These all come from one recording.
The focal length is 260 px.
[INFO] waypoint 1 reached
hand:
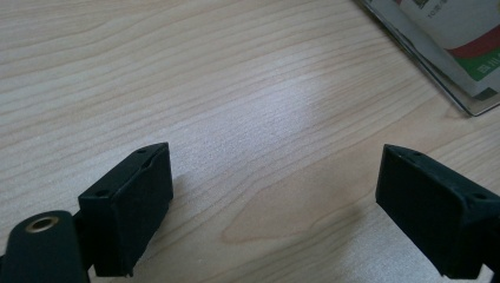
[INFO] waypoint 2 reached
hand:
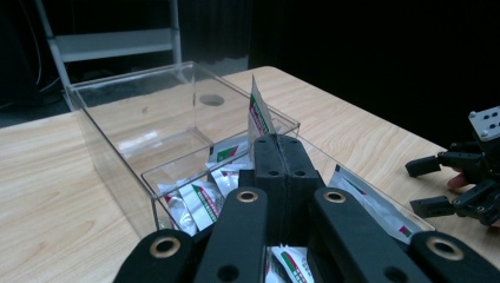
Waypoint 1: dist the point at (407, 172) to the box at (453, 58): 0.093 m
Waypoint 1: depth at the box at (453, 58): 0.129 m
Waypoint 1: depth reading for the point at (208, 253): 0.096 m
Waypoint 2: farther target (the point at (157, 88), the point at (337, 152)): the point at (337, 152)
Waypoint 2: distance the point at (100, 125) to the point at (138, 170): 0.070 m
